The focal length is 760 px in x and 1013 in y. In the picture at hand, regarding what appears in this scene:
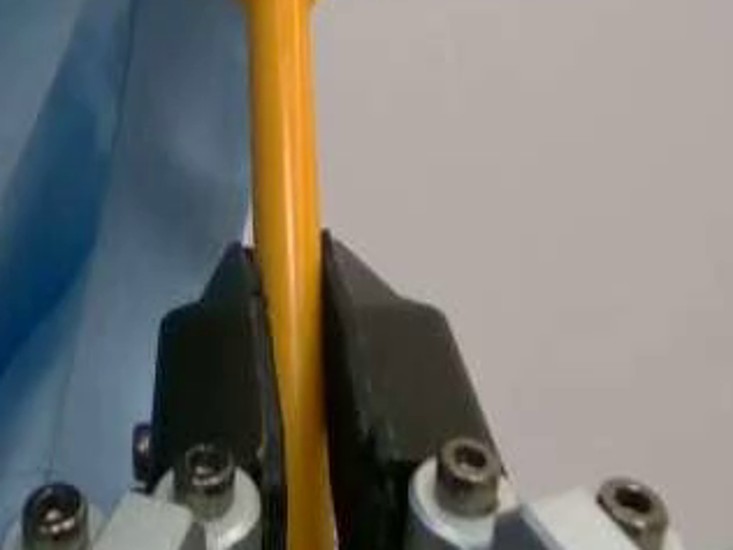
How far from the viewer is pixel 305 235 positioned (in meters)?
0.125

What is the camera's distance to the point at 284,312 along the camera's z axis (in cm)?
12.0

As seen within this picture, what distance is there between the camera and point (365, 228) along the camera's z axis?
21.17 inches

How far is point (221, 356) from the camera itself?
106mm

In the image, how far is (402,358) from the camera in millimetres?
109

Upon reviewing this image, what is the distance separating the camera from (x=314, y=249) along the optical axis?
0.412 ft
